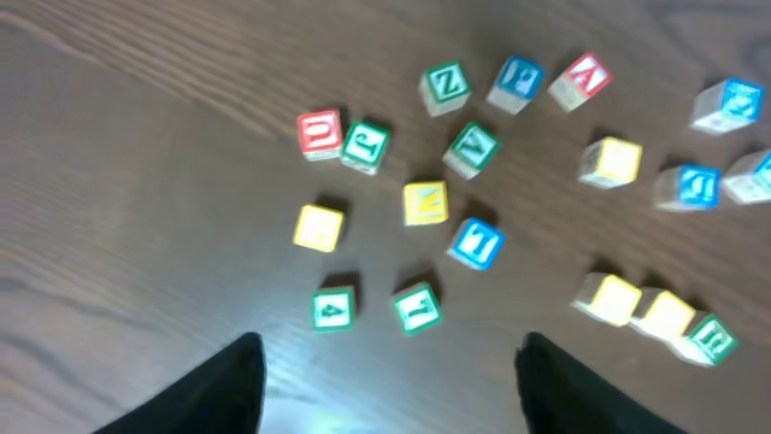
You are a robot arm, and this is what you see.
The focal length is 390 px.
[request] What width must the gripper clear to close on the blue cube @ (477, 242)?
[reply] A grasp on the blue cube @ (477, 242) requires a jaw opening of about 3.5 centimeters.
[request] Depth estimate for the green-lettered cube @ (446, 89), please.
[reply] The green-lettered cube @ (446, 89) has a depth from the camera of 30.8 centimeters.
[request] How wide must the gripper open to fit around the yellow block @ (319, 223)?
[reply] The real width of the yellow block @ (319, 223) is roughly 3.2 centimeters.
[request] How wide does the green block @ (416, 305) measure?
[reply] The estimated width of the green block @ (416, 305) is 3.1 centimeters.
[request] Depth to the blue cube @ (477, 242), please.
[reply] Relative to the camera, the blue cube @ (477, 242) sits at a depth of 29.8 centimeters.
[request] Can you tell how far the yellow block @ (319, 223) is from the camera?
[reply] The yellow block @ (319, 223) sits 29.7 centimeters from the camera.
